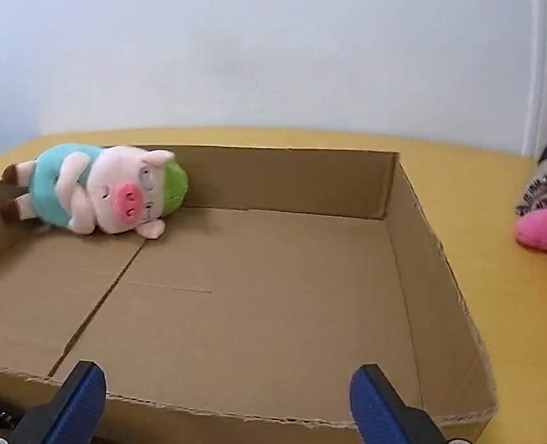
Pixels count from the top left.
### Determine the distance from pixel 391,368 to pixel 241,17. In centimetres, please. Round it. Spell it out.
eighty-two centimetres

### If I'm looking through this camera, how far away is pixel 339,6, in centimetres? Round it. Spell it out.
eighty centimetres

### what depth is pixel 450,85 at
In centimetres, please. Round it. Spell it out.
eighty-four centimetres

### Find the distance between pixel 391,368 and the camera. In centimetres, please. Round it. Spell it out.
twenty-six centimetres

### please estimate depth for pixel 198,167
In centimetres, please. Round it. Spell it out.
forty-seven centimetres

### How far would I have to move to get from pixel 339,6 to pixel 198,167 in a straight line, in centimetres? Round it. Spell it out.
fifty-nine centimetres

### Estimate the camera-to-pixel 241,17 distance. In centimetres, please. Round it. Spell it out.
eighty-three centimetres

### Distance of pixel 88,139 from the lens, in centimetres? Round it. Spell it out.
eighty-nine centimetres

